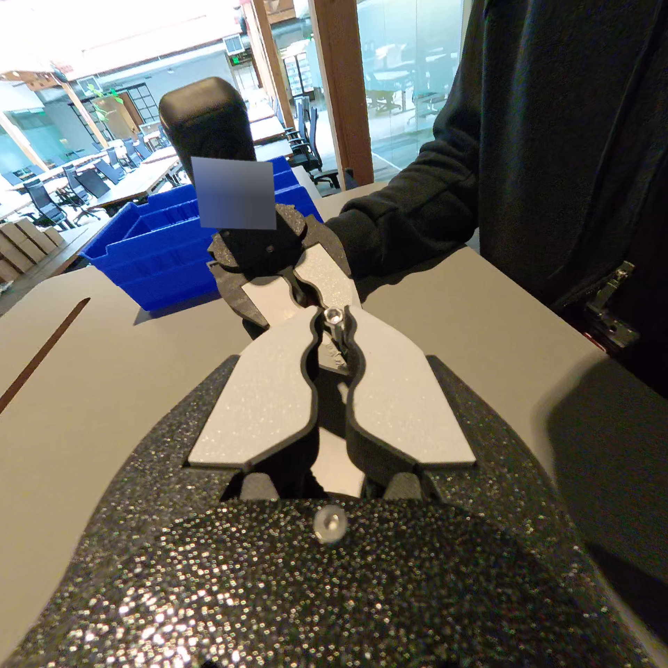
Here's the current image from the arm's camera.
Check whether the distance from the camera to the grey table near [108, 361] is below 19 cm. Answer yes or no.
no
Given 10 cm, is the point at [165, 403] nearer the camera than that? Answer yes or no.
no
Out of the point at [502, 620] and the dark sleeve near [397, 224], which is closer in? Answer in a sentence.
In the comparison between the point at [502, 620] and the dark sleeve near [397, 224], the closer to the camera is the point at [502, 620].
